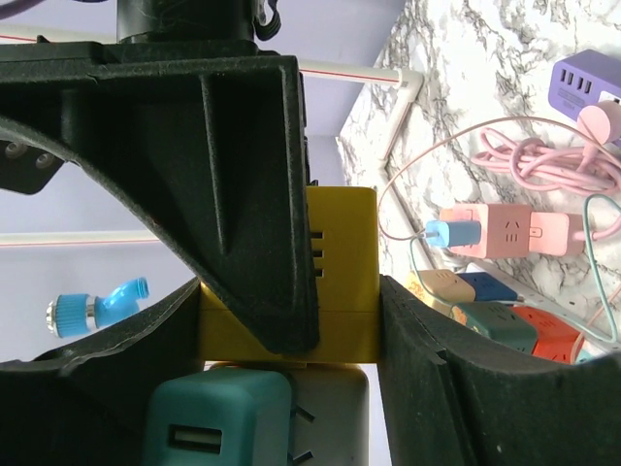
What depth would a depth sensor at the camera report for pixel (41, 285)? Answer in a sentence. -> Its depth is about 695 millimetres.
What depth would a depth sensor at the camera report for pixel (93, 134)? Answer in a sentence. -> Its depth is about 105 millimetres.
What depth would a depth sensor at the camera report for pixel (115, 281)? Answer in a sentence. -> Its depth is about 735 millimetres.
What depth would a depth sensor at the camera report for pixel (44, 323)? Answer in a sentence. -> Its depth is about 669 millimetres.
What depth would a depth sensor at the camera report for pixel (410, 431)? Answer in a sentence. -> Its depth is about 91 millimetres.
What depth would a depth sensor at the camera report for pixel (408, 192)? Answer in a sentence. -> Its depth is about 705 millimetres.
